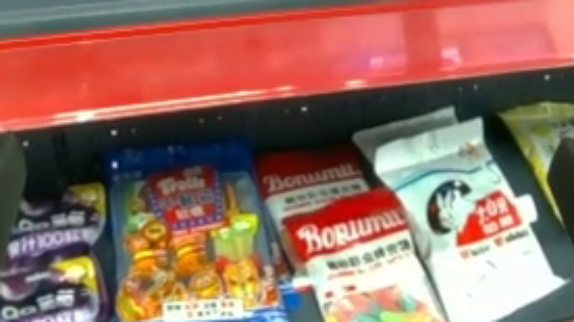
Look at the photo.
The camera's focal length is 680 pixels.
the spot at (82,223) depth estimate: 27.2 inches
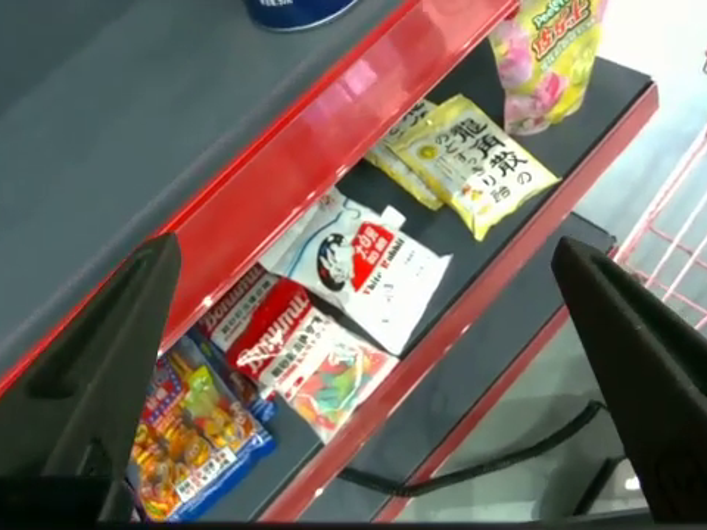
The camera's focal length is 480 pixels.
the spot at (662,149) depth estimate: 44.8 inches
